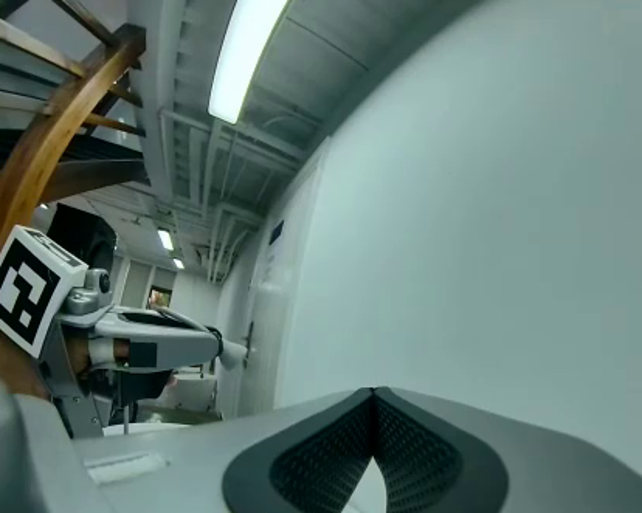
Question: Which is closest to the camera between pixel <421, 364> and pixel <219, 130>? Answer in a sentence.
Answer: Pixel <421, 364> is nearer.

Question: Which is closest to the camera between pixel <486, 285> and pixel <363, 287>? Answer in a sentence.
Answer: Pixel <486, 285> is nearer.

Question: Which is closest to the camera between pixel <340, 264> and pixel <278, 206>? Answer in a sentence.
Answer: Pixel <340, 264> is nearer.

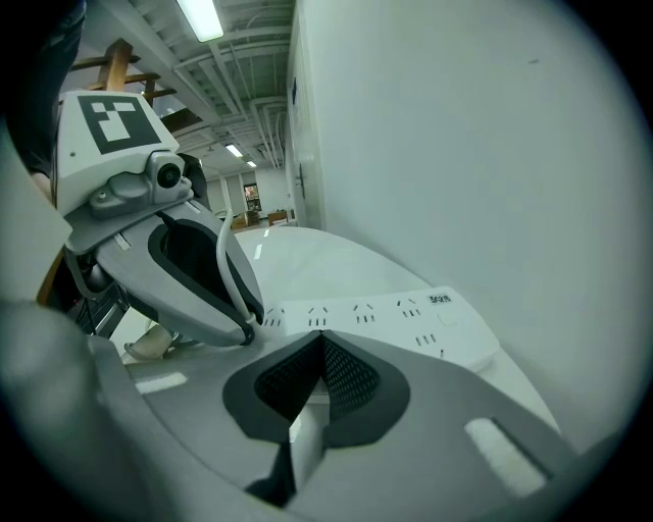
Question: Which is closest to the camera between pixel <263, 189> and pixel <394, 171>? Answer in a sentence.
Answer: Pixel <394, 171> is nearer.

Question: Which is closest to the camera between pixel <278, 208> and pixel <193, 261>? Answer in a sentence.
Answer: Pixel <193, 261> is nearer.

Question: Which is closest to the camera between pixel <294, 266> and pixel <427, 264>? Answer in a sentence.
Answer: Pixel <427, 264> is nearer.

